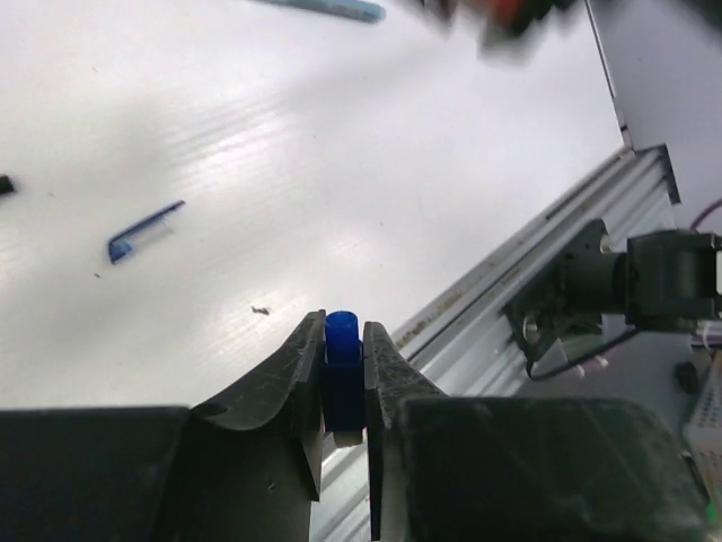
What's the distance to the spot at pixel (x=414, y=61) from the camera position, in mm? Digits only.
359

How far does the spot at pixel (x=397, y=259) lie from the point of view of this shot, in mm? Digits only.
344

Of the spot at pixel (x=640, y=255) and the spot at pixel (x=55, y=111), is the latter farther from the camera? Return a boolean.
False

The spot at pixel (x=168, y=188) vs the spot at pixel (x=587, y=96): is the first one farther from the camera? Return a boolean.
False

